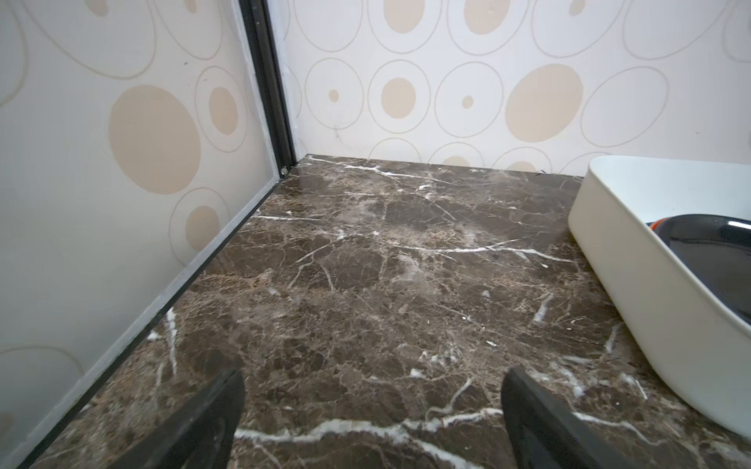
**Align with the off-white plastic bin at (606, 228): left or right?**
right

**How far should I advance the hand so its fingertips are level with the off-white plastic bin in millimeters?**
approximately 162mm

